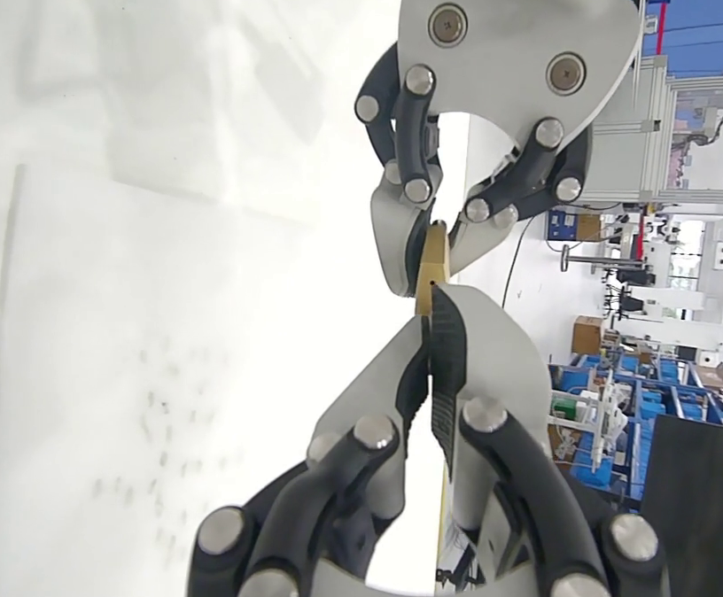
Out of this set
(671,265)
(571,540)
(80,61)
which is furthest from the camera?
(671,265)

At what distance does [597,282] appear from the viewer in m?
6.483

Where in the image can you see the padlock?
[431, 258]

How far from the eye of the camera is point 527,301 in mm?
3756

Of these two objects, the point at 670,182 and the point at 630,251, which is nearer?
the point at 670,182

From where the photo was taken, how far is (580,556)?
0.056 meters

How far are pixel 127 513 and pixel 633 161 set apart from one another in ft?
11.559

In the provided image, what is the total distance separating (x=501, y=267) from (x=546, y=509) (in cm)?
318.9

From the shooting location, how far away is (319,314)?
1.105 feet

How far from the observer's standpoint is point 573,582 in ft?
0.173

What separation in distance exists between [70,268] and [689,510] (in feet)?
8.414

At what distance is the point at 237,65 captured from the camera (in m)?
0.258

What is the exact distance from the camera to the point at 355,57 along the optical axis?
33.5 cm

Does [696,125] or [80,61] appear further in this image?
[696,125]

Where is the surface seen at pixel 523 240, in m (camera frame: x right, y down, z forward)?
(1.388, -0.505, 3.453)

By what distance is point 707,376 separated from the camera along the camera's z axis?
193.10 inches

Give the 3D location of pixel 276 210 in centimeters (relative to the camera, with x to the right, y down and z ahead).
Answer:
(-5.4, -6.0, 29.3)

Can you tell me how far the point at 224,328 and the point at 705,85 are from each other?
12.196 ft
